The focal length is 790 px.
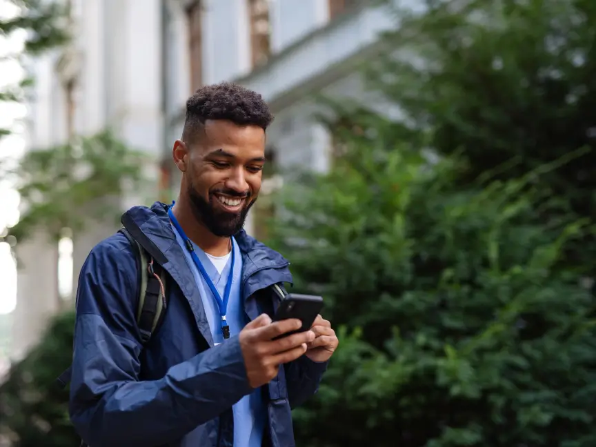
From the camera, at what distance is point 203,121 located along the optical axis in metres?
2.12

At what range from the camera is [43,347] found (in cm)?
989

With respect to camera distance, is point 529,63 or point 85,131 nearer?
point 529,63

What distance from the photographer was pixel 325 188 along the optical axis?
646 cm

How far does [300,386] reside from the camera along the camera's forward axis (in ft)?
7.79

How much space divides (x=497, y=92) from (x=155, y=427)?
585 cm

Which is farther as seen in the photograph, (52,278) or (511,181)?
(52,278)

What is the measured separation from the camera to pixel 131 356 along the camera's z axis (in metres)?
1.97

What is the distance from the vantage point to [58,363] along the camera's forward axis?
9.45 metres

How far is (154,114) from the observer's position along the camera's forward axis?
2002cm

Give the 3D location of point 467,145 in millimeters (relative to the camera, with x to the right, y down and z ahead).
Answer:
(1519, -696, 7109)

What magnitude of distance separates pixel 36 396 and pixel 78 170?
11.8 metres

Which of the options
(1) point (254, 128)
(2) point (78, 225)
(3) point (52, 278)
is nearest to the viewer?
(1) point (254, 128)

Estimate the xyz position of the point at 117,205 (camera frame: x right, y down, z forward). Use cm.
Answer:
(-419, -42, 1842)

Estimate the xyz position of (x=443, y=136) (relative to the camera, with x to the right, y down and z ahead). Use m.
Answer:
(1.31, -0.79, 7.15)

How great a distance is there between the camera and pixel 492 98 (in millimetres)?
7102

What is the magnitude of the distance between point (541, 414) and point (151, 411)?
382cm

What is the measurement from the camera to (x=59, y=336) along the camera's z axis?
10.2 m

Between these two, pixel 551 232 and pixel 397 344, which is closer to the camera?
pixel 397 344

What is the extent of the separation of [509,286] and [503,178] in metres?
1.69

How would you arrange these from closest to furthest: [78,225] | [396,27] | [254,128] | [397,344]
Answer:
[254,128] → [397,344] → [396,27] → [78,225]

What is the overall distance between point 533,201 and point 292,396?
4.53 metres

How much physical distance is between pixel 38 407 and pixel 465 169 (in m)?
5.94
